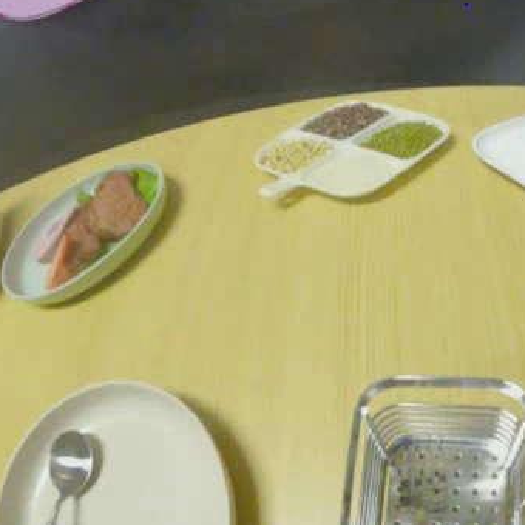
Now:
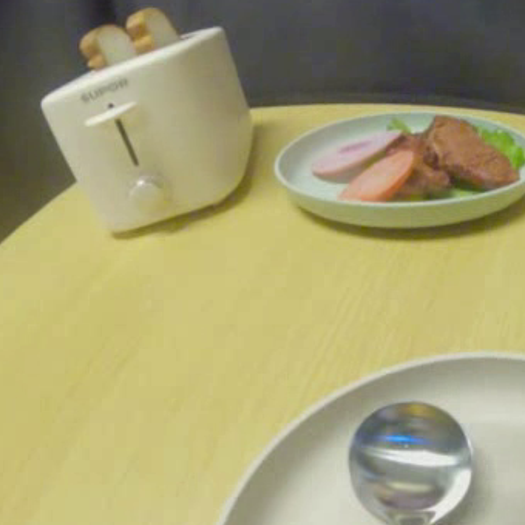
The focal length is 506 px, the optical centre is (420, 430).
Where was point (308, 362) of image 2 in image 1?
[36, 413]
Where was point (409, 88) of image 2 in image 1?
[133, 118]
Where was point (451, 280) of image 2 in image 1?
[102, 326]
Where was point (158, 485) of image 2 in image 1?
out of view
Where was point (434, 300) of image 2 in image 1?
[92, 346]
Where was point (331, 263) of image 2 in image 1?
[43, 336]
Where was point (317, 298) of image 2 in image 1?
[37, 366]
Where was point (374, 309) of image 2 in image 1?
[63, 364]
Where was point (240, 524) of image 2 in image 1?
[12, 517]
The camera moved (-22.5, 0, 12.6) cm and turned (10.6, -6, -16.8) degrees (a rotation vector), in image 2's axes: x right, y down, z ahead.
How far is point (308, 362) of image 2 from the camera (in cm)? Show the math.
Match in image 1: (36, 413)
Lens distortion: too large to triangulate
Depth by eye ≈ 25.7 cm
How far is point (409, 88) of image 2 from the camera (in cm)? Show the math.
Match in image 1: (133, 118)
Lens distortion: too large to triangulate
Depth by eye ≈ 55.2 cm
